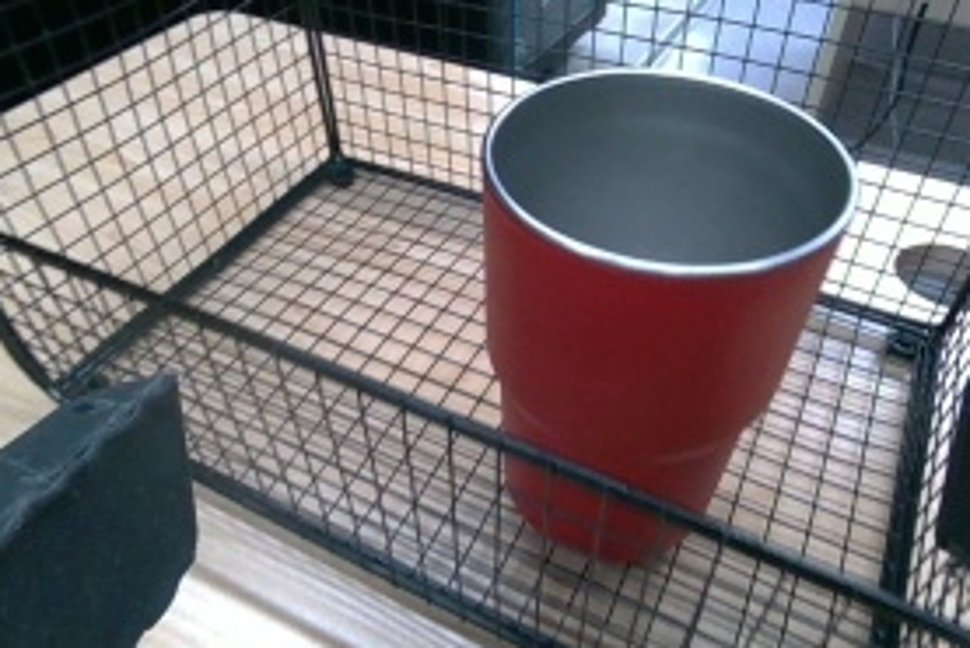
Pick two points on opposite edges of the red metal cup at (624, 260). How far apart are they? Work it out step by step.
Physical span ≈ 7.6 cm
Endpoints: (484, 201), (798, 333)
Apparent span = √((798 - 484)² + (333 - 201)²) = 341 px
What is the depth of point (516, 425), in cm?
21.0
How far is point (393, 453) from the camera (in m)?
0.296
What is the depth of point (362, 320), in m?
0.347
